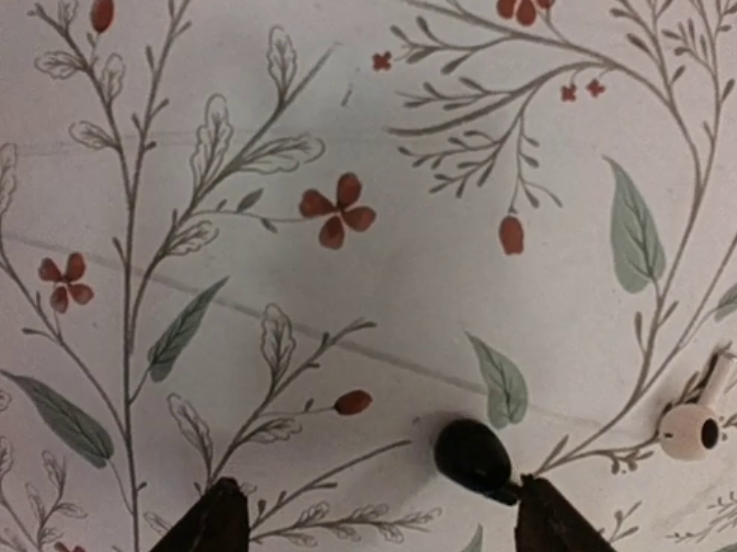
[request] how far away is the surface at 151,85 from the camera in this shot
A) 91 mm
B) 165 mm
C) 300 mm
D) 543 mm
[reply] A) 91 mm
[request] Is the separation between the surface at 42,403 and the camera under 80 mm?
A) No
B) Yes
[reply] A) No
[request] What's the distance to the surface at 204,382 from the camera position?
A) 108 mm
B) 53 mm
[reply] A) 108 mm
[request] The surface at 228,223 is how far from the camera?
A) 204 mm
B) 99 mm
[reply] B) 99 mm
